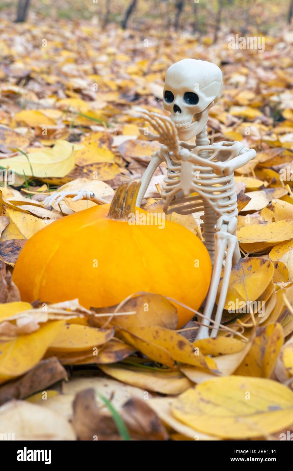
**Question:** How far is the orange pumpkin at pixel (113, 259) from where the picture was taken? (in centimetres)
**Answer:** 54.3 cm

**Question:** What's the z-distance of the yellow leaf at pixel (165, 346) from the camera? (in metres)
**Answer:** 0.516 m

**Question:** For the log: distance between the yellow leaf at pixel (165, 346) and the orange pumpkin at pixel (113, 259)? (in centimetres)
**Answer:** 7.8 cm

